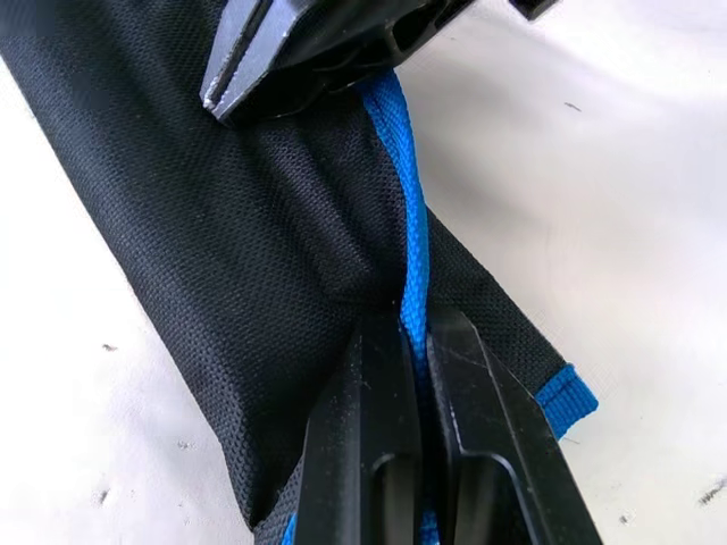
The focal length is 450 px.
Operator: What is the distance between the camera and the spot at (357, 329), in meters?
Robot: Approximately 0.084 m.
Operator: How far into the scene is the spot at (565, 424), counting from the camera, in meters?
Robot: It's 0.091 m away.
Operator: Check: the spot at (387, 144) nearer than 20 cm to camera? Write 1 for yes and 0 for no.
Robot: 1
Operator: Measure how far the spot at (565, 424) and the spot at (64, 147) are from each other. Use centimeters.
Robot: Best guess: 12.1 cm.
